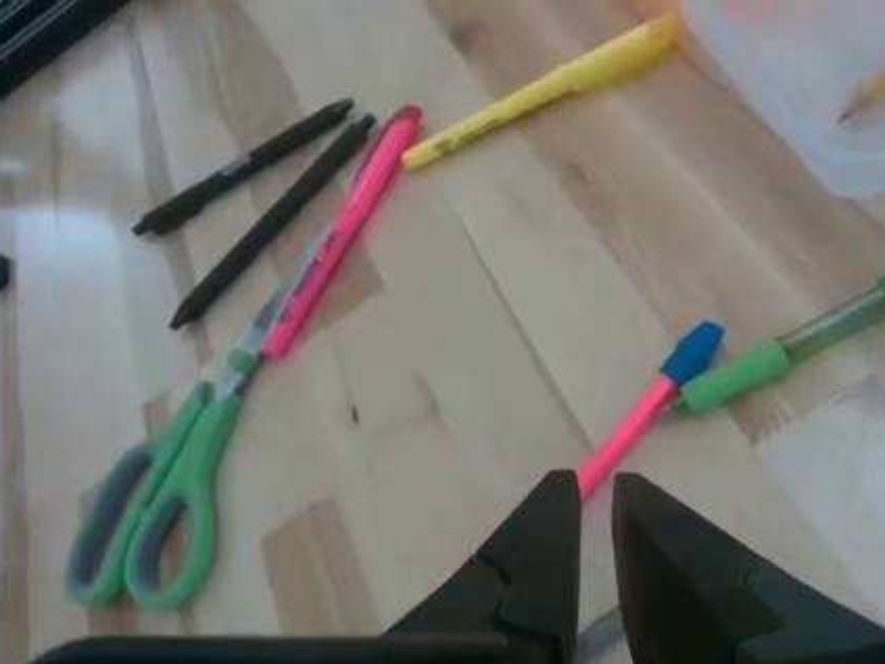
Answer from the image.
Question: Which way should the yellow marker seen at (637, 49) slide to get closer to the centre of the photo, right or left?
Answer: left

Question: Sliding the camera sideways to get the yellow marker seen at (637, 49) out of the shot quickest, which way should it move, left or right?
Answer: left

